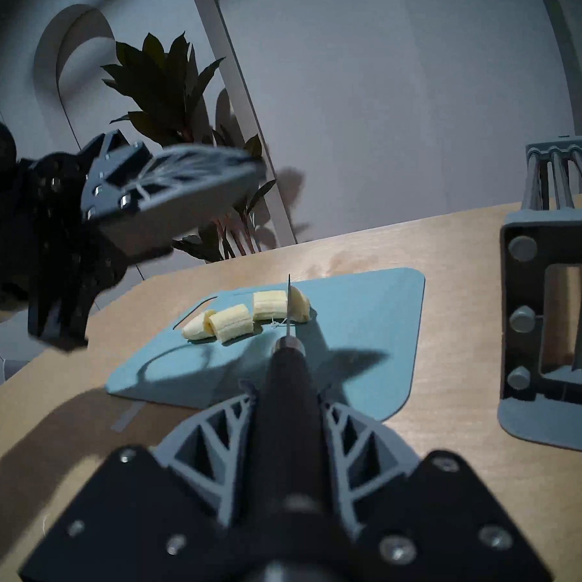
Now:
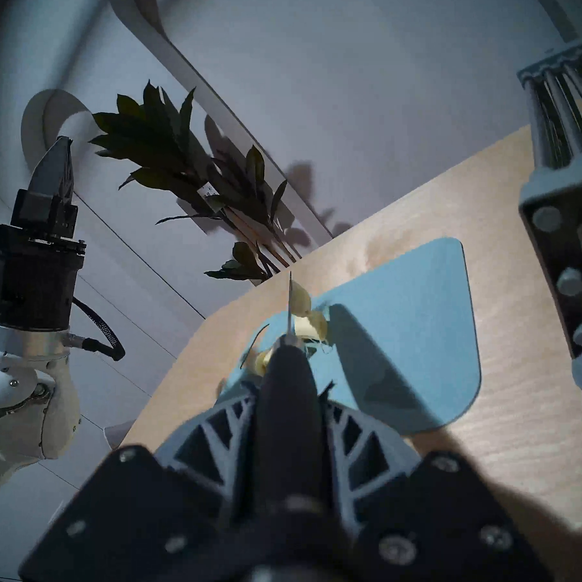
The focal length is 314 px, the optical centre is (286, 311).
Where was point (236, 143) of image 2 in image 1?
[241, 126]
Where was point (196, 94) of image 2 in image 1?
[223, 64]
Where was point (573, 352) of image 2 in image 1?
[503, 393]
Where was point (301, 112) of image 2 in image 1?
[313, 124]
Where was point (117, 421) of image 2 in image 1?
[22, 357]
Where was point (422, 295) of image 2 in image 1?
[372, 311]
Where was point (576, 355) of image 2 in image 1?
[504, 397]
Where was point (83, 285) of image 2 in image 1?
hidden
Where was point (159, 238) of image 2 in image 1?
hidden
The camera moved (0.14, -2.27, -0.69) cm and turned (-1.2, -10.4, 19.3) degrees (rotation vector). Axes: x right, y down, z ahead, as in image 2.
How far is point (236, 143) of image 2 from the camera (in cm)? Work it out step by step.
In image 1: (241, 126)
Lens distortion: too large to triangulate
Depth by eye ≈ 139.0 cm
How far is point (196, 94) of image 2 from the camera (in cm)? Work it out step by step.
In image 1: (223, 64)
Lens distortion: too large to triangulate
Depth by eye ≈ 131.3 cm
